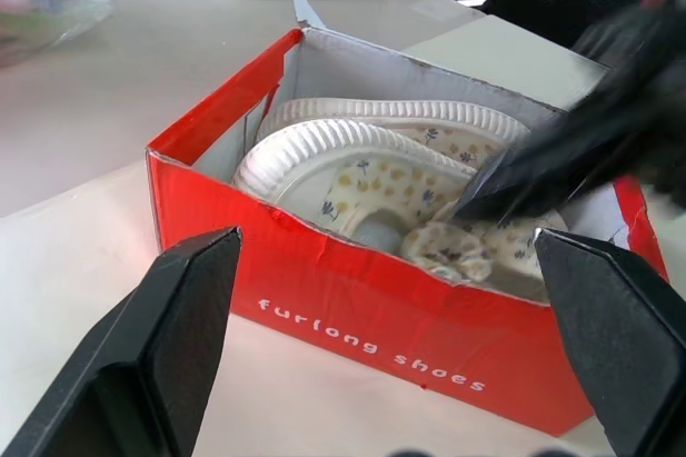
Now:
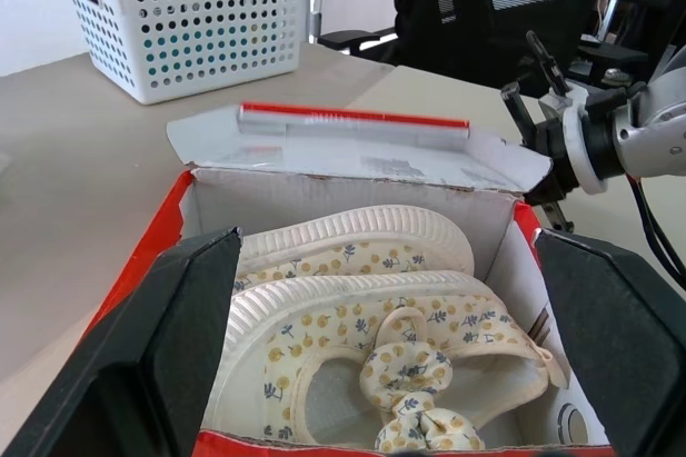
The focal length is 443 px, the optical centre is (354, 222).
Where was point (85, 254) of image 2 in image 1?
[167, 101]
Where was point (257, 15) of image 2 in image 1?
out of view
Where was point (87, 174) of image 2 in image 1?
[177, 38]
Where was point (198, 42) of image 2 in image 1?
out of view
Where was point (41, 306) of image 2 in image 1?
[124, 132]
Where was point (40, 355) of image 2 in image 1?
[119, 169]
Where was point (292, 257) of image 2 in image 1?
[371, 120]
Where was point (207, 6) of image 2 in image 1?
out of view
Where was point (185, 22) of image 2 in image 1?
out of view
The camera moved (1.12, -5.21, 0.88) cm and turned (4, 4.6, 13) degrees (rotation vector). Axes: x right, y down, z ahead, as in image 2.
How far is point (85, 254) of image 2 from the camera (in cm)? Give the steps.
Match in image 1: (167, 101)
Lens distortion: small
With the camera's turn undone = (167, 101) rotated by (-4, -4.6, -13) degrees = (107, 179)
Parallax in y = 179 - 254 = -75 px
Pixels from centre = 179 - 222 = -43 px
Depth = (focal length * move down - pixels from centre * move ahead) / parallax = (443 * (-5.21) - (-43) * 0.88) / (-75) = (-2308.03 - (-37.84)) / (-75) = -2270.19 / (-75) = 30.3 cm
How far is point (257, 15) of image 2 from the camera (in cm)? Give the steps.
Match in image 1: out of view, so can't triangulate
Depth: about 50.4 cm
